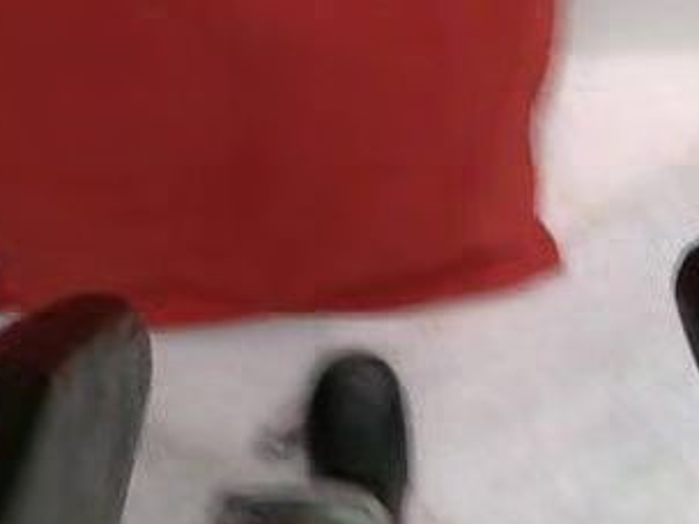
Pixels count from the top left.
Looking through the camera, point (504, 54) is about 0.385 m away.
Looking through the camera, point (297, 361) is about 0.644 m away.
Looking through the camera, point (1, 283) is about 0.626 m away.
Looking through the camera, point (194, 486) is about 0.652 m away.
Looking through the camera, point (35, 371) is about 0.072 m away.
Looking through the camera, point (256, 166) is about 0.412 m away.
